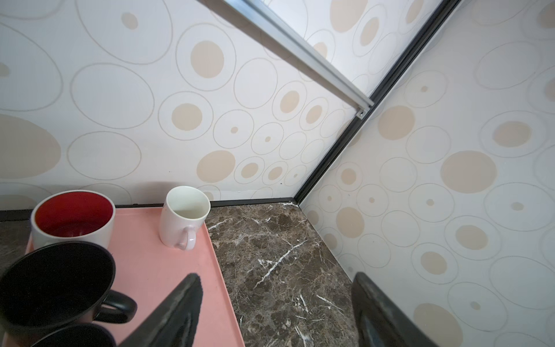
Input: If arms enter from the left and right edges of the photo and the nearer arm always does the grasp, should the left arm take the pink tray near x=153, y=266?
Output: Yes.
Input: Would a rightward sideways sweep of the gripper, in the camera's view, be the direction that could clip the dark mug near x=55, y=286?
Output: No.
